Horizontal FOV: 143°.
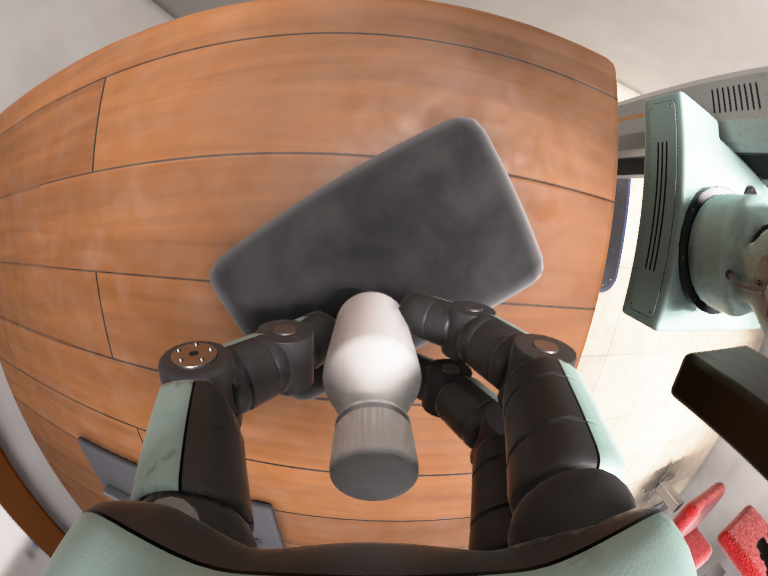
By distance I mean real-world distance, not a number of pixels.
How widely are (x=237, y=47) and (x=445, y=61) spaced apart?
163 millimetres

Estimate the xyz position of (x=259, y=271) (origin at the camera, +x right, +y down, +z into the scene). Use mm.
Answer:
(-80, -11, 186)

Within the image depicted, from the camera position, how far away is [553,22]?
26.05 inches

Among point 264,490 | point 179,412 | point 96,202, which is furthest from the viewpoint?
point 264,490

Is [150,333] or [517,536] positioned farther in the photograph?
[150,333]

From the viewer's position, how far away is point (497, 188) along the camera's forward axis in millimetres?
176

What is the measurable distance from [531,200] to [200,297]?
27.8 centimetres

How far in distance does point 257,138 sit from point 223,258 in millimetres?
91

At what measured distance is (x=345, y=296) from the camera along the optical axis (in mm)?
192

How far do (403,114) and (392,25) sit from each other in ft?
0.26

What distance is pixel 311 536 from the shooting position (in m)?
0.32

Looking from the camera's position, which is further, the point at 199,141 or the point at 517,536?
the point at 199,141

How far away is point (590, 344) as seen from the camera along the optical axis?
1226mm

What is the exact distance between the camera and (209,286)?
0.732ft

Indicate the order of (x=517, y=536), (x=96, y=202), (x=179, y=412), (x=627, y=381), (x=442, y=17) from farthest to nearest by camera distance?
(x=627, y=381), (x=96, y=202), (x=442, y=17), (x=179, y=412), (x=517, y=536)

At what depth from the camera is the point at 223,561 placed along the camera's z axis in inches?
0.91

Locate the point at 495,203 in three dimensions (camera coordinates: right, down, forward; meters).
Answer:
(0.070, -0.053, 0.178)

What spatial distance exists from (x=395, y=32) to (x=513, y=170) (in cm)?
13.9

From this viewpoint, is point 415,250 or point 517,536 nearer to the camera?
point 517,536

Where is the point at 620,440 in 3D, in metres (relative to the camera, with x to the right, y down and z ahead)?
(1.595, 1.028, 1.457)

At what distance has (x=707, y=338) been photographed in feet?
4.22

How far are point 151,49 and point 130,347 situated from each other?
0.29 metres

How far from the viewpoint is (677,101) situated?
0.21 m
